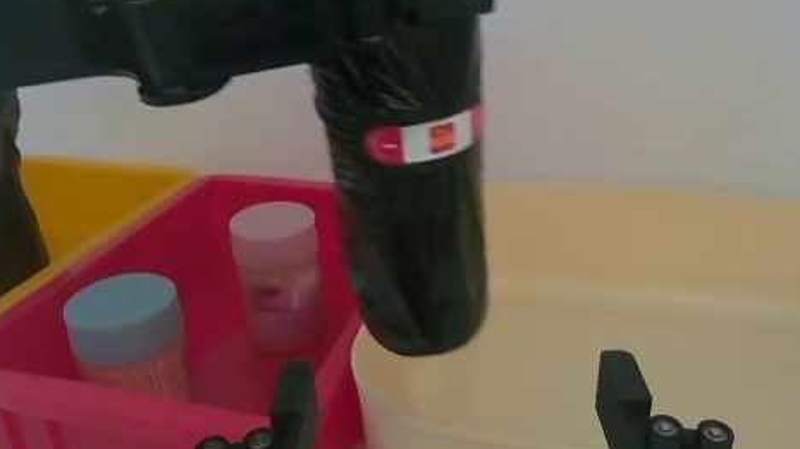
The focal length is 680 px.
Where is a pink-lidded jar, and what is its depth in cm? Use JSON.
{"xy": [274, 236], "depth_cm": 37.1}
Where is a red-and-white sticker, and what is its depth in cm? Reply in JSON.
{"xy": [443, 138], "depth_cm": 17.0}
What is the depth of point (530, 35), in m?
0.460
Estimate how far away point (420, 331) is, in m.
0.198
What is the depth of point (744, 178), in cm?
47.3
